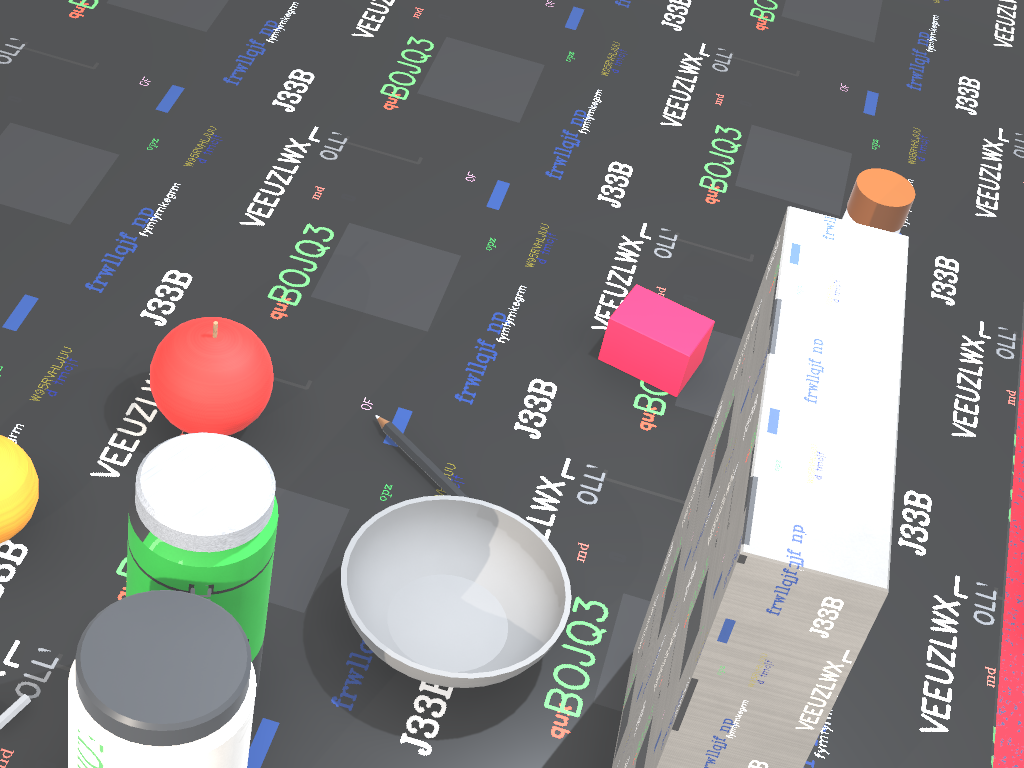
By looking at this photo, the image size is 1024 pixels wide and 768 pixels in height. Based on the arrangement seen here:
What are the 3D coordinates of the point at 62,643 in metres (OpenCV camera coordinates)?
(-0.225, 0.130, 0.923)

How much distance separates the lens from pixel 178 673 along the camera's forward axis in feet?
2.515

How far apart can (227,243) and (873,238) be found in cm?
51.4

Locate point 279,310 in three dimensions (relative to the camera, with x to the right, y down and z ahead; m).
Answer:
(-0.141, -0.045, 1.120)

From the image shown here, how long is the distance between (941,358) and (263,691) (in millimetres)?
512

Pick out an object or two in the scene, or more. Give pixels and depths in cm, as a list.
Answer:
- bowl (455, 590): 98.3 cm
- block (656, 340): 110.4 cm

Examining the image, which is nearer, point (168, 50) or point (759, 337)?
point (759, 337)

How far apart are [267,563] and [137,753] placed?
0.367ft

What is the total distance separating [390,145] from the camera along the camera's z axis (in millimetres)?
1253

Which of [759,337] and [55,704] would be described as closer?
[759,337]

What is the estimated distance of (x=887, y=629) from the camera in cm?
102.0

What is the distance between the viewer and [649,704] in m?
0.811

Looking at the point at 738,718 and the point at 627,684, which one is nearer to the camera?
the point at 738,718

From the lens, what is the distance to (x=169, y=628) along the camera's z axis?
0.782 meters

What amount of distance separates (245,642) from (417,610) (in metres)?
0.197

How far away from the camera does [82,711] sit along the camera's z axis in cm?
76.6

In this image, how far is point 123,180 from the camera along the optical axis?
1182 millimetres

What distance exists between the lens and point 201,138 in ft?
4.019
